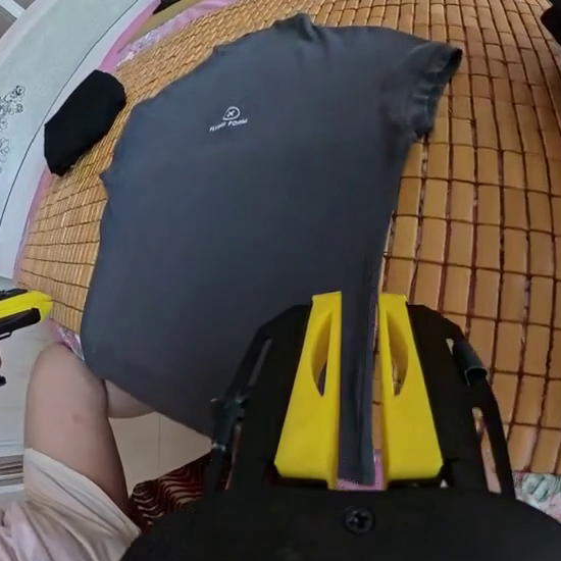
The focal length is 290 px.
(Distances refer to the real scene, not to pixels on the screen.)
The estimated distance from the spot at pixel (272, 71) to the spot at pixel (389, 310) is 39.1 cm.
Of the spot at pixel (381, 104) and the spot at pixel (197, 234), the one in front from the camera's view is the spot at pixel (381, 104).
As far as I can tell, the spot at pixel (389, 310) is 9.7 cm from the camera.
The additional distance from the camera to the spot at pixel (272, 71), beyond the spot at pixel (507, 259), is 17.7 cm.
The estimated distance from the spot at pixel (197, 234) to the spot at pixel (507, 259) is 29.6 cm.
